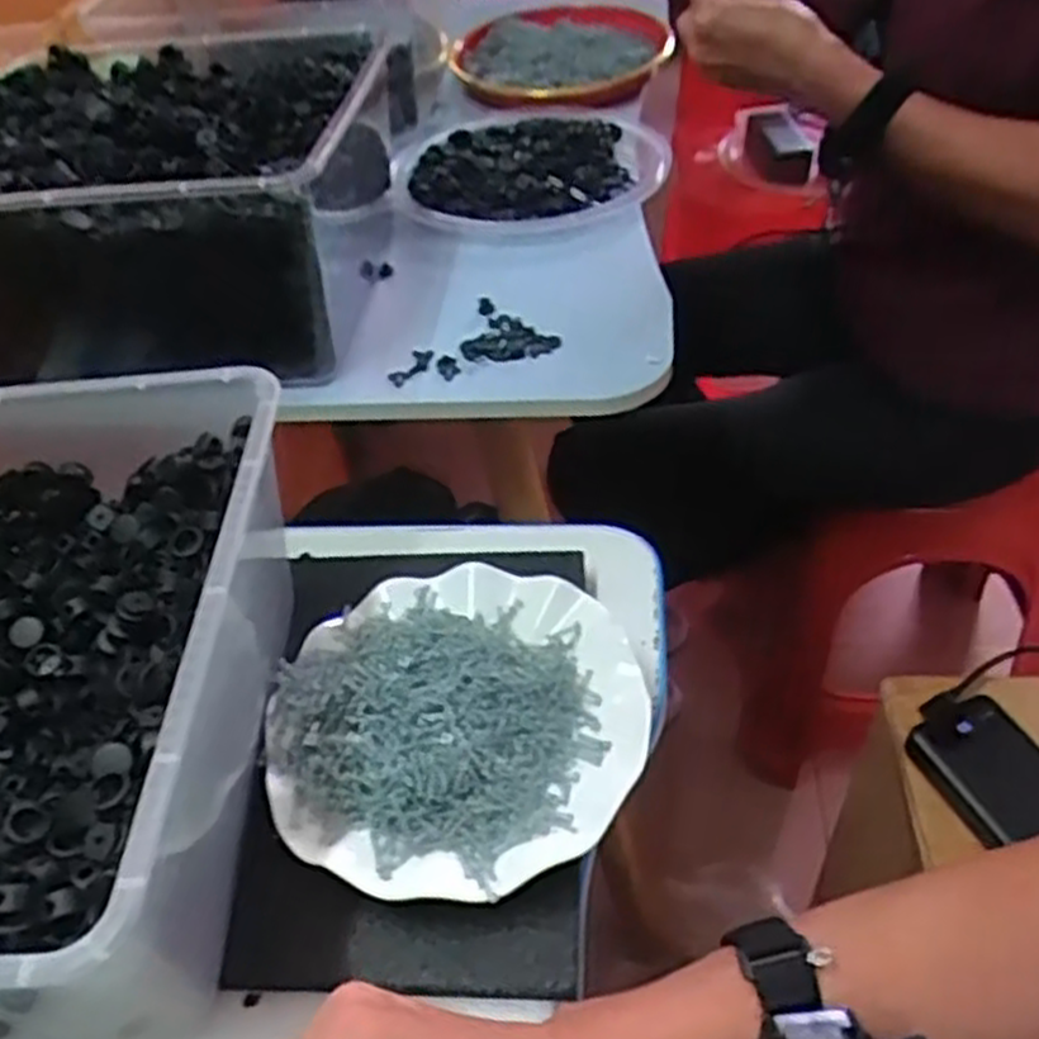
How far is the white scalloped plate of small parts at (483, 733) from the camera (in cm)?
48.6
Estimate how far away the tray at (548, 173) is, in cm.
84.6
